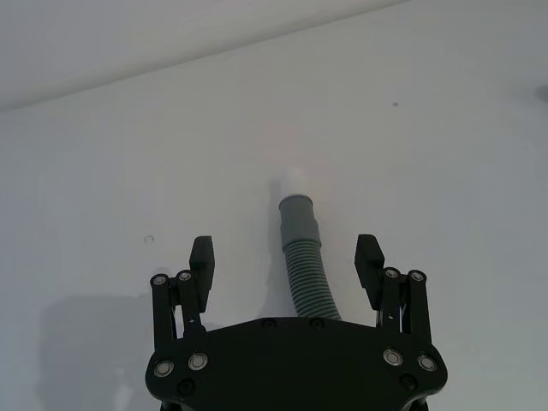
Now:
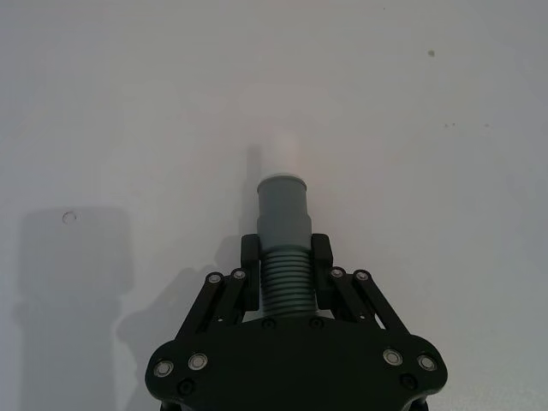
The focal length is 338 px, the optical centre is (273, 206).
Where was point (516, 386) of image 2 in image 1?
[480, 330]
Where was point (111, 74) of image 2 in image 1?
[168, 142]
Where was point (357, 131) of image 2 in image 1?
[346, 164]
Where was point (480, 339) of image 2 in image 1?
[451, 300]
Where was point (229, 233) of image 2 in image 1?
[261, 241]
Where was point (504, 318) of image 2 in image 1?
[468, 285]
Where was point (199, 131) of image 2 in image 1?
[232, 175]
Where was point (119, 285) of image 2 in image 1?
hidden
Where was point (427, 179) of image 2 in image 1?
[401, 193]
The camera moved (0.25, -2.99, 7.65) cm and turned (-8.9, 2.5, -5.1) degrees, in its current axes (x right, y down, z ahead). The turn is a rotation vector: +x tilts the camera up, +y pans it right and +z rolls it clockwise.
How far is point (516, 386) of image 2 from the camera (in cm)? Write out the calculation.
In image 1: (480, 330)
Lens distortion: small
Corrected for the turn = (480, 330) rotated by (8.9, -2.5, 5.1) degrees = (443, 287)
Parallax in y = 287 - 386 = -99 px
Pixels from centre = 287 - 206 = 81 px
Depth = (focal length * move down - pixels from centre * move ahead) / parallax = (338 * (-2.99) - 81 * 7.65) / (-99) = (-1010.62 - 619.65) / (-99) = -1630.27 / (-99) = 16.5 cm
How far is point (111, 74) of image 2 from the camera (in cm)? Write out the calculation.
In image 1: (168, 142)
Lens distortion: small
Corrected for the turn = (168, 142) rotated by (8.9, -2.5, 5.1) degrees = (155, 74)
Parallax in x = 155 - 111 = 44 px
Pixels from centre = 155 - 273 = -118 px
Depth = (focal length * move right - pixels from centre * move ahead) / parallax = (338 * 0.25 - (-118) * 7.65) / 44 = (84.5 - (-902.7)) / 44 = 987.2 / 44 = 22.4 cm
